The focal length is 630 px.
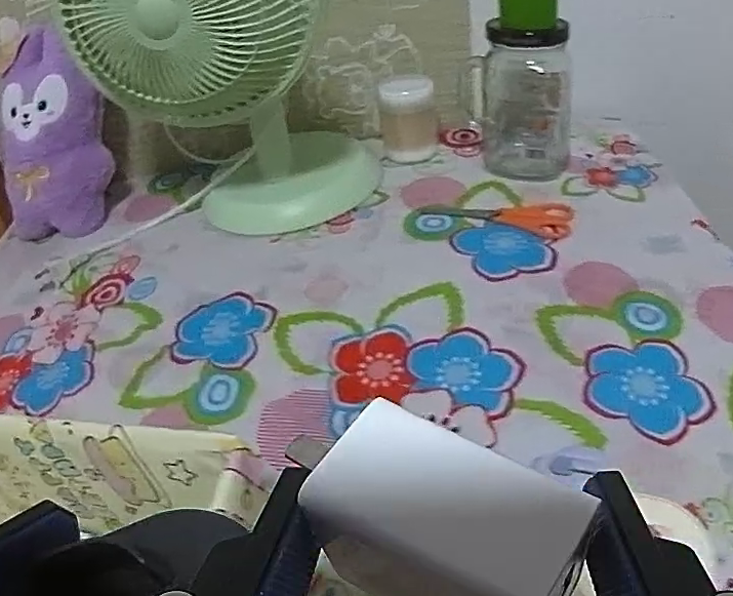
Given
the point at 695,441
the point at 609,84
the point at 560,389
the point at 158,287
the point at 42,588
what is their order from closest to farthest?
the point at 42,588 < the point at 695,441 < the point at 560,389 < the point at 158,287 < the point at 609,84

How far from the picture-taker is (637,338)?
383mm

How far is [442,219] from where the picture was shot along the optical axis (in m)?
0.527

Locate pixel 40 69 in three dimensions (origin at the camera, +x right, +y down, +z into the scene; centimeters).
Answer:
(-34.2, -23.4, 55.9)

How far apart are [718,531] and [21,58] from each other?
0.722 m

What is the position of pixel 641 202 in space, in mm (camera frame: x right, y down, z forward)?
(238, -86, 512)

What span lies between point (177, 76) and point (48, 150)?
227 millimetres

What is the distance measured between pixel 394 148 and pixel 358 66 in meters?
0.106

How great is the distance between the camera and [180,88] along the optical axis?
17.13 inches

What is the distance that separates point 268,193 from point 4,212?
1.212 ft

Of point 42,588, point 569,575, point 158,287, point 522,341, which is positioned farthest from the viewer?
point 158,287

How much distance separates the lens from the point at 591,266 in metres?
0.450

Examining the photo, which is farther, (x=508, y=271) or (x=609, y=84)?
(x=609, y=84)

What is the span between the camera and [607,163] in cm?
57.3

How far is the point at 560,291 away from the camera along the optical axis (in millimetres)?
431

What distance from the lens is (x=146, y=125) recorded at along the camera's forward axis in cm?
66.6

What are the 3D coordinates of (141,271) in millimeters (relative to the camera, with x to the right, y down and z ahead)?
(-199, -24, 534)

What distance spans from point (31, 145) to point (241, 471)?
19.28 inches

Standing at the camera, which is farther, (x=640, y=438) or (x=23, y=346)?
(x=23, y=346)

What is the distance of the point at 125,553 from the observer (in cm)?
13.2

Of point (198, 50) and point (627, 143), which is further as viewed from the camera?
point (627, 143)

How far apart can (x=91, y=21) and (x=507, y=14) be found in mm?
334

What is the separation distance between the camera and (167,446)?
0.808 ft
